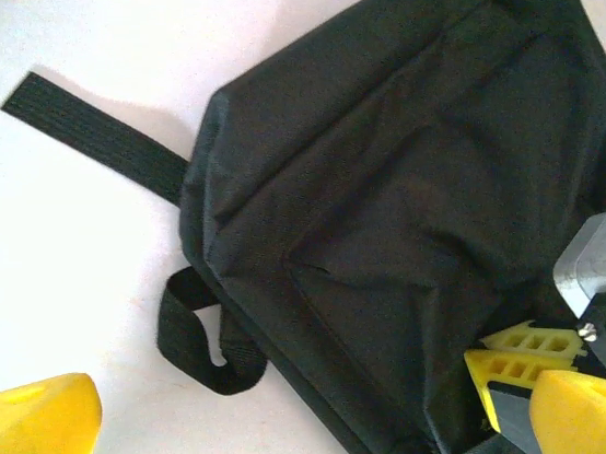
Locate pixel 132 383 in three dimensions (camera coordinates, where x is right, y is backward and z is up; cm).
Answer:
(-8.6, -21.6, -7.9)

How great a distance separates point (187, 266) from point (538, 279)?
0.652 ft

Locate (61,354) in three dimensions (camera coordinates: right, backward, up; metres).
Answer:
(-0.116, -0.206, -0.062)

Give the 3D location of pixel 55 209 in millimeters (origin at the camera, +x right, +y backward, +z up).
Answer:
(-124, -215, 9)

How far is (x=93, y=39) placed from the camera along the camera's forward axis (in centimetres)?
23.7

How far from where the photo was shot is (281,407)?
9.53 inches

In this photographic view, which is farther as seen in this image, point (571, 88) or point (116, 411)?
point (571, 88)

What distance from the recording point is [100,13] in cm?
24.0

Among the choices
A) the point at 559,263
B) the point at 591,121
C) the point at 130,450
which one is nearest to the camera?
the point at 559,263

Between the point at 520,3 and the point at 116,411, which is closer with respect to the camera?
the point at 116,411

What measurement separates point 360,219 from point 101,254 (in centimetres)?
13.4

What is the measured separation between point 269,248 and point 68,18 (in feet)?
0.554

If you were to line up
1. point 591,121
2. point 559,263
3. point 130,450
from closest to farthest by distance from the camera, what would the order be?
point 559,263 < point 130,450 < point 591,121

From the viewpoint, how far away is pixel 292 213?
8.19 inches

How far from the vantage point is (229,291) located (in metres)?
0.198

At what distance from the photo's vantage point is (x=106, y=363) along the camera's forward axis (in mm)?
213

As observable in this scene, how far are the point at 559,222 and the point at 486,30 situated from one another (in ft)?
0.420

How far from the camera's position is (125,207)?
22.8 cm

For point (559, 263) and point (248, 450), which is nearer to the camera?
point (559, 263)

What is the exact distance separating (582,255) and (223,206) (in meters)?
0.139

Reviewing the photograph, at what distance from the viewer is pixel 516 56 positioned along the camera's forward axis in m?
0.272

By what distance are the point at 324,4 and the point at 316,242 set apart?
7.23 inches

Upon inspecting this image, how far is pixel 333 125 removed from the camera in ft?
0.699
